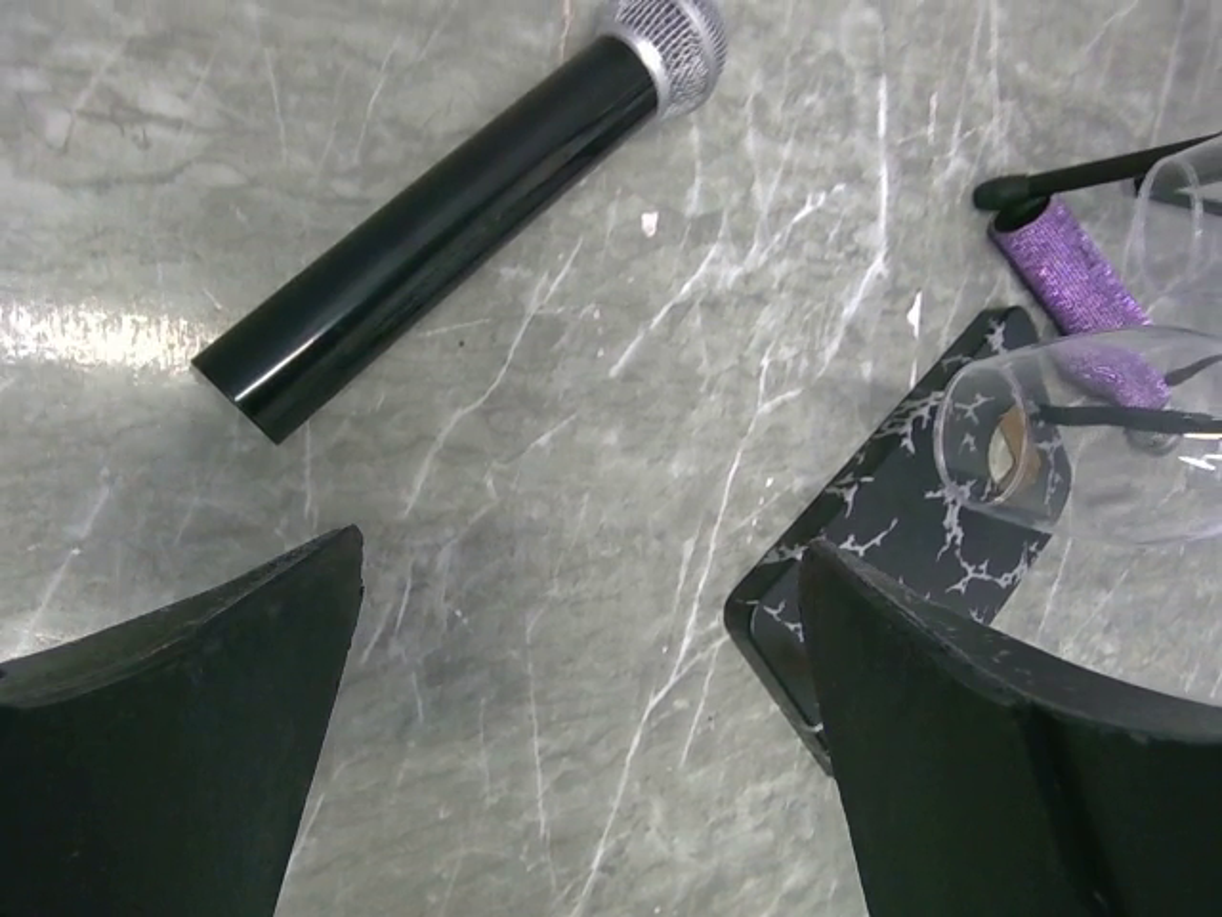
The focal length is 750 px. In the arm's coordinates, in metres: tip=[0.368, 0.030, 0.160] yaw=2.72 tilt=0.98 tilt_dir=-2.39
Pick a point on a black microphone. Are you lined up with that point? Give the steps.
Black microphone: pixel (655, 58)
Where the gripper would land if lowered straight down: (399, 505)
Gap right in the picture: about 0.077 m
Gap up in the picture: about 0.163 m
Picture right, in the arm's axes = (cos(yaw), sin(yaw)) = (cos(2.72), sin(2.72)) = (-0.912, 0.409)
Picture up, in the arm's axes = (-sin(yaw), cos(yaw)) = (-0.409, -0.912)
Move = gap right * picture right + gap up * picture up = 0.077 * (-0.912, 0.409) + 0.163 * (-0.409, -0.912) = (-0.137, -0.117) m
Target = tip + move = (0.368, 0.030) + (-0.137, -0.117) = (0.231, -0.087) m
Distance to move = sqrt((-0.137)^2 + (-0.117)^2) = 0.180 m
Lined up (within 0.02 m)? 0.180 >= 0.02, so no
